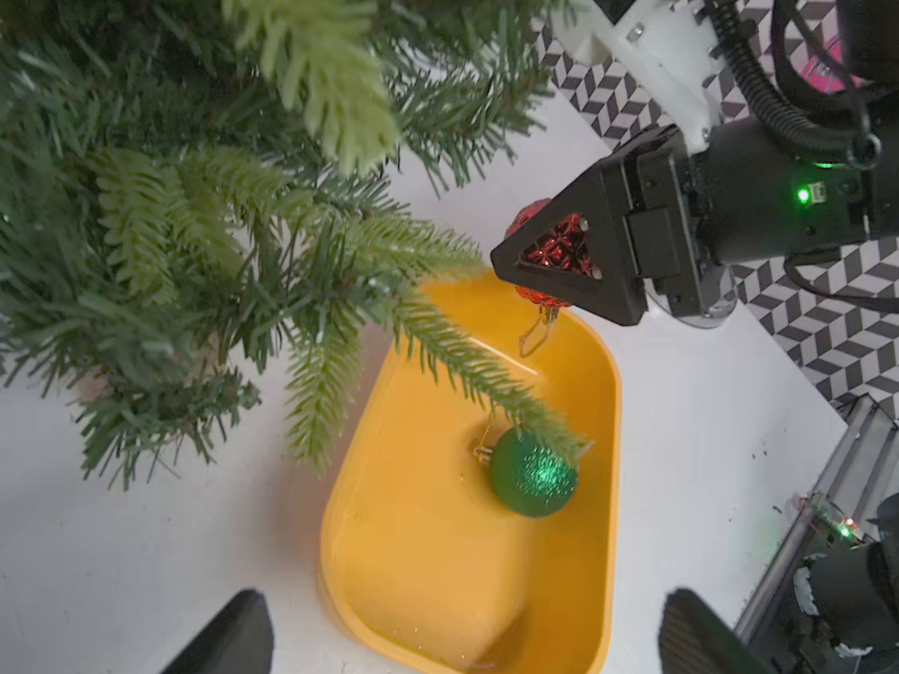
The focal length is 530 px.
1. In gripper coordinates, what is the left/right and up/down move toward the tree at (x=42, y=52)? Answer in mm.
80 millimetres to the left, 79 millimetres up
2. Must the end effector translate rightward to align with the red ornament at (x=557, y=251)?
yes
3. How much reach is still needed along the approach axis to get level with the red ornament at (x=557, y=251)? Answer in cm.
17.1 centimetres
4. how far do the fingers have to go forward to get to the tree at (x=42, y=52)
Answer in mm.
59 millimetres
